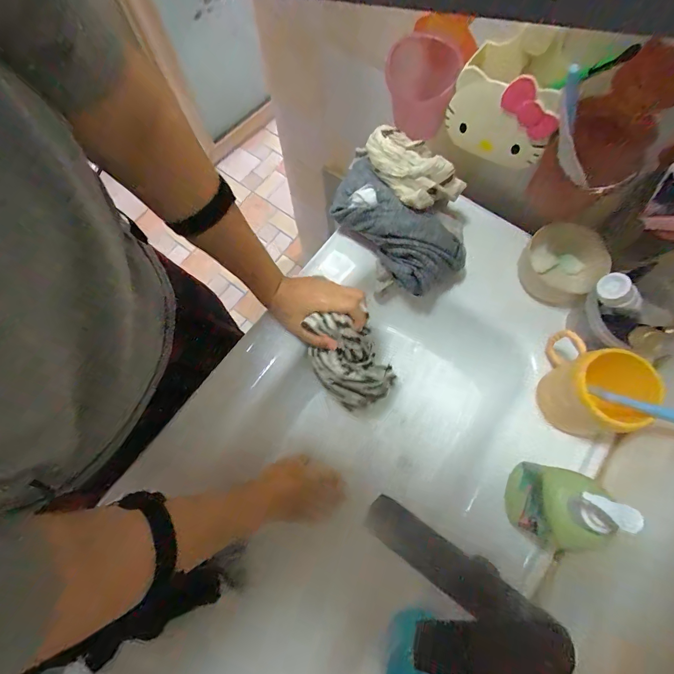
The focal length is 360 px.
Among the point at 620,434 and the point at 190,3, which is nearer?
the point at 620,434

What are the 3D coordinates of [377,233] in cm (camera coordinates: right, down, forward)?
(5.5, -14.0, 48.4)

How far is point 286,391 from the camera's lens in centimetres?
59.4

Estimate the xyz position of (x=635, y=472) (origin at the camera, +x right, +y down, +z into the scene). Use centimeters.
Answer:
(35.0, 15.9, 41.8)

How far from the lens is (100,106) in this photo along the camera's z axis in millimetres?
292

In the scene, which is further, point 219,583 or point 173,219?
point 219,583

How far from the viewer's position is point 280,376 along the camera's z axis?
593 mm

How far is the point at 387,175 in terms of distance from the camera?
469 millimetres

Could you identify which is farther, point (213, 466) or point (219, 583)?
point (213, 466)

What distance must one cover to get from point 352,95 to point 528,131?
12.57 inches

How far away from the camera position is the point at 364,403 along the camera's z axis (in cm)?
50.9

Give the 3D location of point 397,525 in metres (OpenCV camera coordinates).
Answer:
(0.091, 0.281, 0.533)

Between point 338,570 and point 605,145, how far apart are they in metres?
0.625

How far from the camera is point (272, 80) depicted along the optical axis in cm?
77.0

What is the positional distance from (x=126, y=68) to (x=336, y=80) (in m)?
0.450

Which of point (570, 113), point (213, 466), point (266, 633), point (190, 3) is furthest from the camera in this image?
point (190, 3)

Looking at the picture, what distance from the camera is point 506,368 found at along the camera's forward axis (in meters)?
0.518

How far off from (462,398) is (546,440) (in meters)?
0.121

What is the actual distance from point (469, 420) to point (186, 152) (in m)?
0.500

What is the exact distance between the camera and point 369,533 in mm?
538

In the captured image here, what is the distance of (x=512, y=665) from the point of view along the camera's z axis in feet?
1.344

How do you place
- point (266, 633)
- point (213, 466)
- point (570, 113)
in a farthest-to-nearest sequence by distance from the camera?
point (213, 466) → point (266, 633) → point (570, 113)

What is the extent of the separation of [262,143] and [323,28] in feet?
3.948
